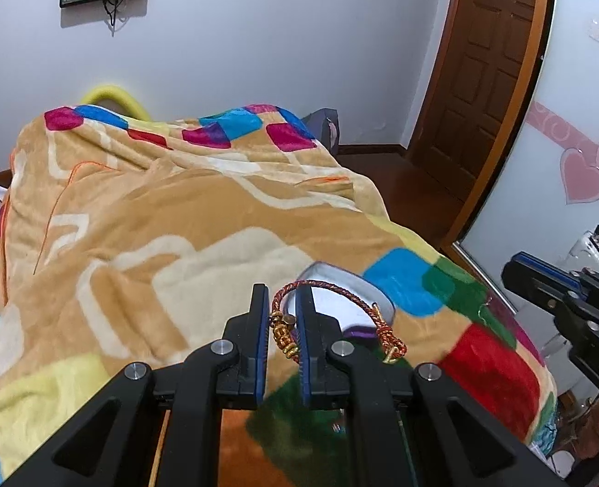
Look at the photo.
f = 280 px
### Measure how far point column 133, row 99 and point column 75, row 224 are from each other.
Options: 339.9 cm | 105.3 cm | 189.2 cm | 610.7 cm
105.3 cm

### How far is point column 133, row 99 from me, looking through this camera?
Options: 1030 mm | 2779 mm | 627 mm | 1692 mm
1030 mm

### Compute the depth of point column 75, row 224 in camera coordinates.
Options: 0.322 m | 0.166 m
0.322 m

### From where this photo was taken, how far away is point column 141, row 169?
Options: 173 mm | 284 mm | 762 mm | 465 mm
465 mm

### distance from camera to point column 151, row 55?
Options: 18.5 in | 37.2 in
37.2 in

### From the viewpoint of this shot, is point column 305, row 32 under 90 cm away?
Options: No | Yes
No

